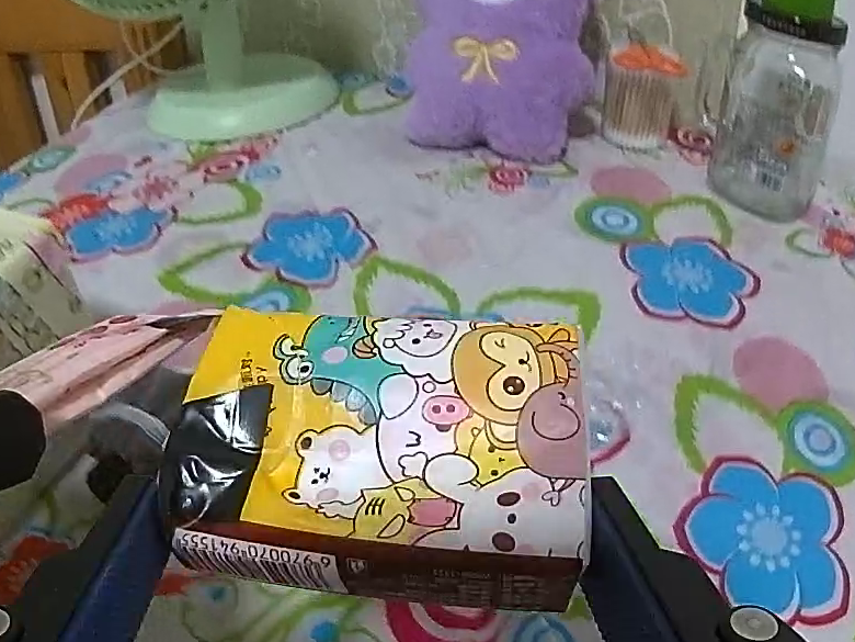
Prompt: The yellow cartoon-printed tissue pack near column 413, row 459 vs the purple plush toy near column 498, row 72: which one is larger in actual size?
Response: the purple plush toy

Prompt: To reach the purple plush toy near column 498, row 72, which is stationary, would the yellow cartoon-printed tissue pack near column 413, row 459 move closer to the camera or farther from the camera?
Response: farther

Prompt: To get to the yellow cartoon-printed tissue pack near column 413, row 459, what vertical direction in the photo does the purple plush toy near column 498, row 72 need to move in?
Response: down

